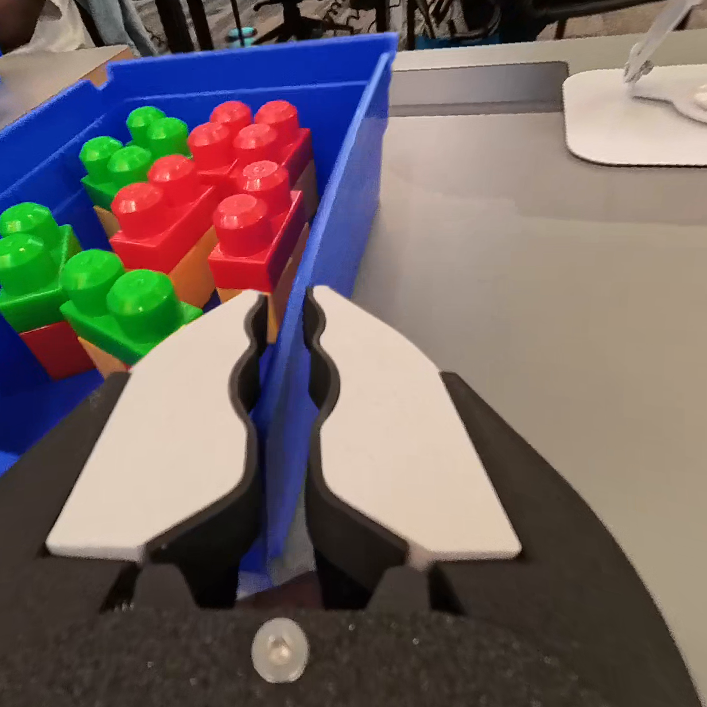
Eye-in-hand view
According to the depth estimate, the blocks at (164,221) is 0.226 metres from the camera.
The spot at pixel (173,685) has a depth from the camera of 0.046 metres.
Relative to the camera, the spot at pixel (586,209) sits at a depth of 0.316 metres.
